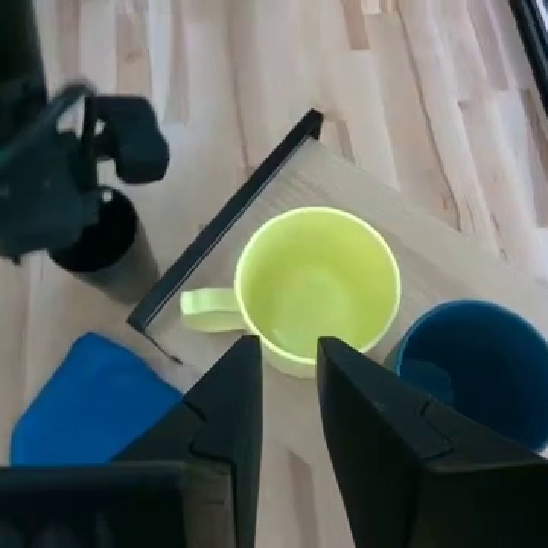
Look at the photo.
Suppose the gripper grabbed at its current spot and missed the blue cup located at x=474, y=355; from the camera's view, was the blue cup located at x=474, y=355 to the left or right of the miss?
Right.
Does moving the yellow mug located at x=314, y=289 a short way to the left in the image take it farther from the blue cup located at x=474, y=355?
Yes.
